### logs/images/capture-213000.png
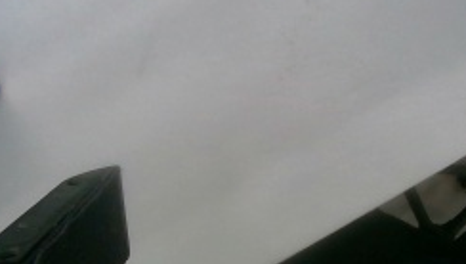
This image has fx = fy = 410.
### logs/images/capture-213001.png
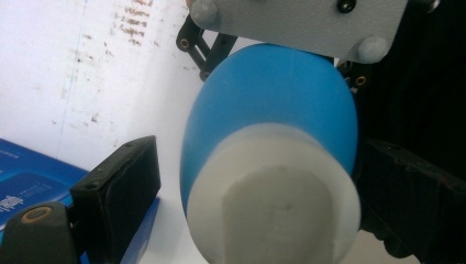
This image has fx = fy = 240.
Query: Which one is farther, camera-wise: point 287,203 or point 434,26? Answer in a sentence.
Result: Point 434,26 sits farther back.
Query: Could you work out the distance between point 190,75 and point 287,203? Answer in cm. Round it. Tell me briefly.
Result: About 26 cm, straight-line.
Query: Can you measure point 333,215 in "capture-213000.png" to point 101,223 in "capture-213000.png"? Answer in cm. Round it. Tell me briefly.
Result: Straight line: 14 cm.
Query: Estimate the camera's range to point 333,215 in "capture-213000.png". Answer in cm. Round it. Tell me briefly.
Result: Maybe 20 cm.
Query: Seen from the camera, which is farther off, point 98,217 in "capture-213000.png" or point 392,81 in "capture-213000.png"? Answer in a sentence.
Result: That's point 392,81 in "capture-213000.png".
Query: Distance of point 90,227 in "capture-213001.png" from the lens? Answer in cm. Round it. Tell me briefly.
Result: Somewhere near 6 cm.
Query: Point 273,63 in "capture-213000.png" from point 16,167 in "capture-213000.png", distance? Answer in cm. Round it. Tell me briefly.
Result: Looks like 13 cm.
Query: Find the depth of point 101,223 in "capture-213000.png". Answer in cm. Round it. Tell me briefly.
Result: About 9 cm from the camera.
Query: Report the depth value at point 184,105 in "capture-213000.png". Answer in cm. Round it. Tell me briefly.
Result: 20 cm or so.
